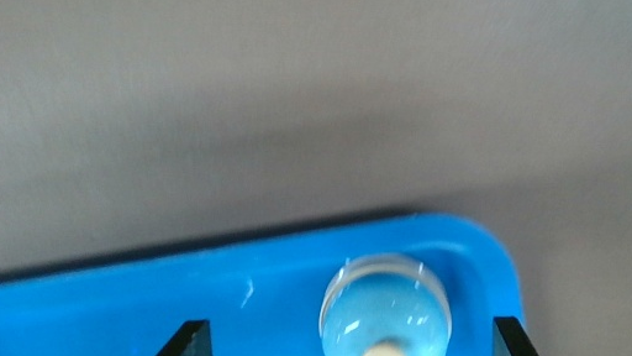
The gripper is lined up with the light blue bell located at (384, 329) once it moves one centimetre right and two centimetres down.
The along-axis distance from the fingertips to the light blue bell located at (384, 329) works out to four centimetres.
